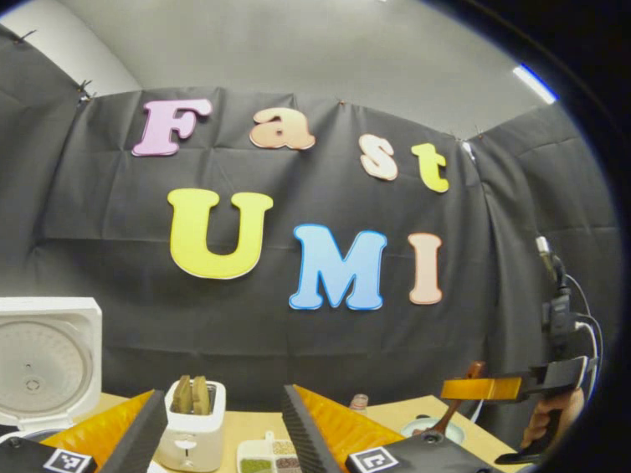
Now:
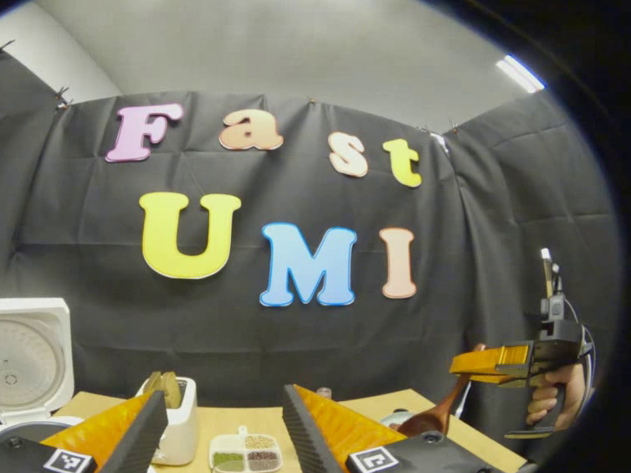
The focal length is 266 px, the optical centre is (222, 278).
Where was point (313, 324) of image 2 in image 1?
[341, 328]
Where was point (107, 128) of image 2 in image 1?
[133, 122]
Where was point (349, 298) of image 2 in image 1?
[377, 303]
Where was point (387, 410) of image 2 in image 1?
[410, 416]
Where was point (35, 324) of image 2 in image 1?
[62, 326]
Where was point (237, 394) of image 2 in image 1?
[263, 399]
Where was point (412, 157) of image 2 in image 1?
[440, 162]
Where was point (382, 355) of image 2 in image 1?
[405, 361]
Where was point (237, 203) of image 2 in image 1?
[269, 202]
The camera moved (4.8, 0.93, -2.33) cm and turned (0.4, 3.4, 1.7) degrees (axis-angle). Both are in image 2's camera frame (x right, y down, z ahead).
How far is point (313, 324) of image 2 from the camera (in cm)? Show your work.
In image 1: (341, 328)
Lens distortion: too large to triangulate
Estimated depth: about 91.5 cm
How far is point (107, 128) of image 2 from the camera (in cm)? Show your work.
In image 1: (133, 122)
Lens distortion: too large to triangulate
Estimated depth: about 90.5 cm
